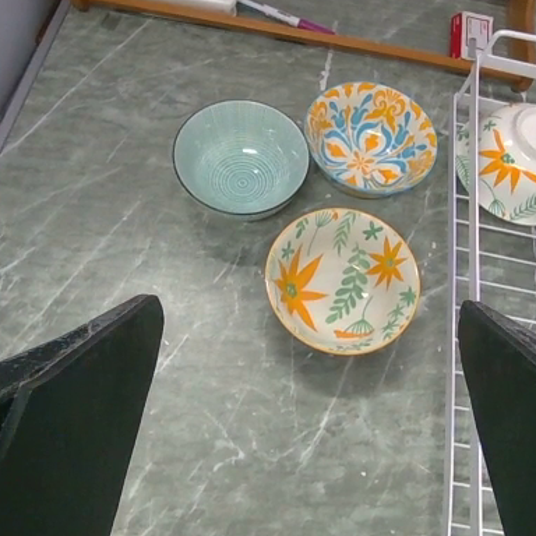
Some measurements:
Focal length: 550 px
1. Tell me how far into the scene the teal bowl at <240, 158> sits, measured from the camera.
~480 mm
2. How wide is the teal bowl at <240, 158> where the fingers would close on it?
~112 mm
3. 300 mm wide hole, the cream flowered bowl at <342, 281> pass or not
yes
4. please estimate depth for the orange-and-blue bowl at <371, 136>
~535 mm
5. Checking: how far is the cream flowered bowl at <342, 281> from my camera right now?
~467 mm
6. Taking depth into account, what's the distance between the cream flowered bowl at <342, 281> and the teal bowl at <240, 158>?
~139 mm
